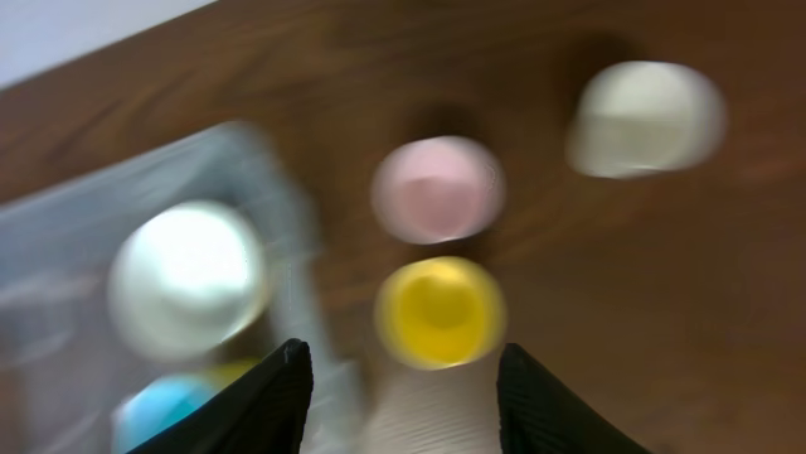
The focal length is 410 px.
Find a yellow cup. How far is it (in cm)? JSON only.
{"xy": [440, 310], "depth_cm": 31.6}
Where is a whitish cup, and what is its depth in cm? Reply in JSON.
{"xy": [645, 119], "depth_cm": 31.6}
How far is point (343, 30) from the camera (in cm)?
41.0
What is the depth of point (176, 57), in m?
0.433
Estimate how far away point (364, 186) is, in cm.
39.0
